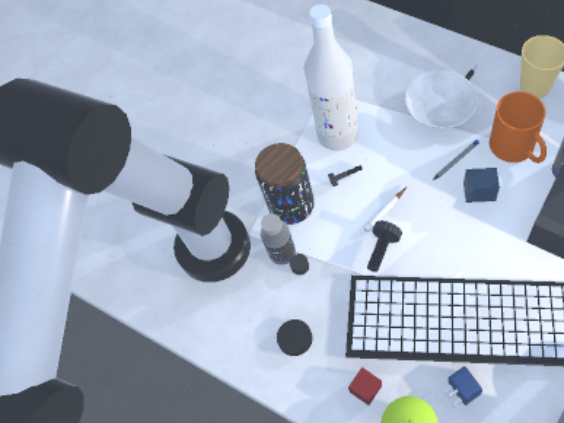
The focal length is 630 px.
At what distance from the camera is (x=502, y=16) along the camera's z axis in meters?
1.276

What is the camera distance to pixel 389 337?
94.7cm

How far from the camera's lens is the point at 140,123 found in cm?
123.7

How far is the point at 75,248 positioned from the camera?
2.184ft

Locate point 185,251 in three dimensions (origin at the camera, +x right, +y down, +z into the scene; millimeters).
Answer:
(-153, 64, 1051)

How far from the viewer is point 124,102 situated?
4.156 ft

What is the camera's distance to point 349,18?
128.8 cm

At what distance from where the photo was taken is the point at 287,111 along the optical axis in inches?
47.15

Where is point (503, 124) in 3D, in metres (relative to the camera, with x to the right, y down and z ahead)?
(0.363, -0.143, 0.997)

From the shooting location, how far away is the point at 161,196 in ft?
2.653

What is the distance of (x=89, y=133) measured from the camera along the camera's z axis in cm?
62.0

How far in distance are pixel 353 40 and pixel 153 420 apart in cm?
119.6

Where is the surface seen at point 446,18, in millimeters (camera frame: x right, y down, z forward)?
(369, -436, 1375)

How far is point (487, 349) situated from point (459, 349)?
0.135 ft

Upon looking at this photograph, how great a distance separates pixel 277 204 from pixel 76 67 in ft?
1.899
